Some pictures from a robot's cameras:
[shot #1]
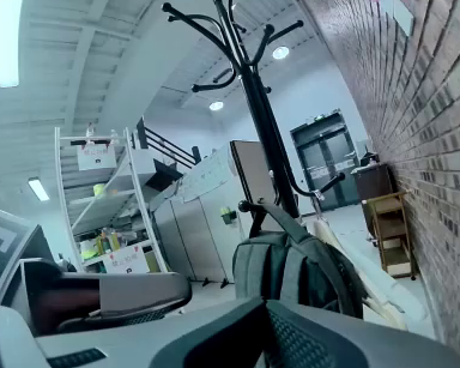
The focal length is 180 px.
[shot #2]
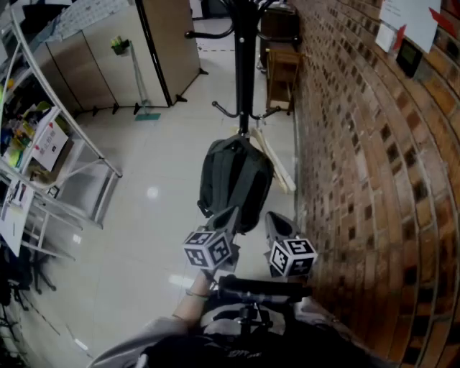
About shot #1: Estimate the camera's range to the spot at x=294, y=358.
Somewhere near 0.2 ft.
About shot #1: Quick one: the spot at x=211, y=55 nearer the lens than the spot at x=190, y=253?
No.
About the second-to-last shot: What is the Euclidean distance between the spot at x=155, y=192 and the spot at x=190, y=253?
Around 7.5 ft, point to point.
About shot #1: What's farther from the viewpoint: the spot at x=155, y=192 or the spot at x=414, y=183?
The more distant is the spot at x=155, y=192.
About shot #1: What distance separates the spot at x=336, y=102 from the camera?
14.9 ft, roughly.
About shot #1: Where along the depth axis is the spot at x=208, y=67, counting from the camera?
Roughly 17.0 ft.
